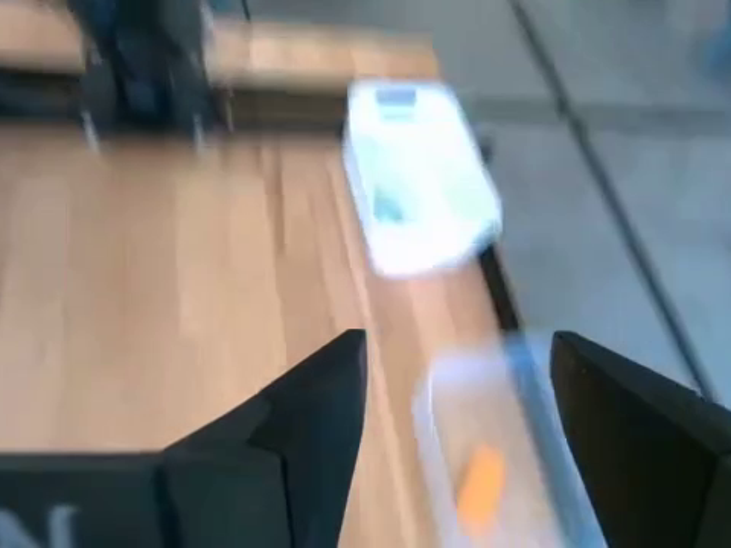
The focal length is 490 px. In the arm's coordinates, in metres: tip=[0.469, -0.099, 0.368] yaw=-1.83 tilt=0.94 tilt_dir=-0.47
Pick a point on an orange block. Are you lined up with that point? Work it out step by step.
Orange block: at (480, 480)
Spot straight below the gripper: (291, 519)
Offset right in the picture ≈ 0.170 m
Offset up in the picture ≈ 0.039 m
Picture right, in the arm's axes = (cos(yaw), sin(yaw)) = (cos(-1.83), sin(-1.83)) = (-0.256, -0.967)
Picture up, in the arm's axes = (-sin(yaw), cos(yaw)) = (0.967, -0.256)
Move = offset right × picture right + offset up × picture up = 0.170 × (-0.256, -0.967) + 0.039 × (0.967, -0.256) = (-0.006, -0.174) m
Goal = tip + move = (0.469, -0.099) + (-0.006, -0.174) = (0.463, -0.273) m
Distance to move = √((-0.006)² + (-0.174)²) = 0.174 m
Lined up (within 0.02 m)? 0.174 ≥ 0.02, so no
